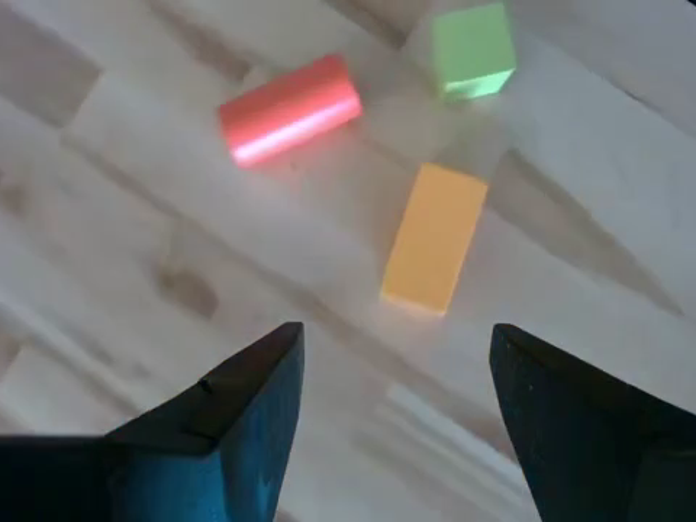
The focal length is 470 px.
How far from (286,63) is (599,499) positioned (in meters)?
0.22

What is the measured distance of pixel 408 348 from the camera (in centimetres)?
23.0

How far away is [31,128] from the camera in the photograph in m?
0.24

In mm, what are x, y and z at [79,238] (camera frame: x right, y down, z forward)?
(-138, -12, 244)

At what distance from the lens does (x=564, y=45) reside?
0.22m

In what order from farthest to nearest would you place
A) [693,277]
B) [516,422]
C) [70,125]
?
1. [70,125]
2. [693,277]
3. [516,422]

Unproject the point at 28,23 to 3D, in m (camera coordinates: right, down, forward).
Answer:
(-0.164, -0.122, 0.245)

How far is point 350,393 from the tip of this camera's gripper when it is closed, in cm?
13.3

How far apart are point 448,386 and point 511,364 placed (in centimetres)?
14.2

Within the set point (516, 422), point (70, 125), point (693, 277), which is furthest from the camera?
point (70, 125)

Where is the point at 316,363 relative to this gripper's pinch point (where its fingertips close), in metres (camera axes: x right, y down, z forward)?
(-0.029, 0.031, 0.125)

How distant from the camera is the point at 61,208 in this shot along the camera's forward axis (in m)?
0.24

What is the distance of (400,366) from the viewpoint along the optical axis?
0.757 feet

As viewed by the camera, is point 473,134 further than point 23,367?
No

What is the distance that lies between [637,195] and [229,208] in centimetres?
19.9

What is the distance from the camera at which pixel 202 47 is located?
237 millimetres

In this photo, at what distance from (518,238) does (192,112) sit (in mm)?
173

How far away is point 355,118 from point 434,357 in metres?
0.12

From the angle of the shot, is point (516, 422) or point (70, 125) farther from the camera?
point (70, 125)

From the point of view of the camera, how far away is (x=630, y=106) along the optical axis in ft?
0.72

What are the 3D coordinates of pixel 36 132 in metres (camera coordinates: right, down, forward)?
(-0.160, -0.066, 0.245)

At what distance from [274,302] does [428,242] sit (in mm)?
84

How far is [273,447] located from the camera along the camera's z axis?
8.0cm

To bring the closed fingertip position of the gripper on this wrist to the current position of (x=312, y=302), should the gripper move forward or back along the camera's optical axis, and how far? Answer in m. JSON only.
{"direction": "forward", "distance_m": 0.125}

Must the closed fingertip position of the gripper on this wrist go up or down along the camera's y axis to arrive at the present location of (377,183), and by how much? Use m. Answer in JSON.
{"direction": "up", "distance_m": 0.058}

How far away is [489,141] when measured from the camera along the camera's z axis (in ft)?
0.74

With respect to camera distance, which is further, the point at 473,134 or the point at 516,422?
the point at 473,134
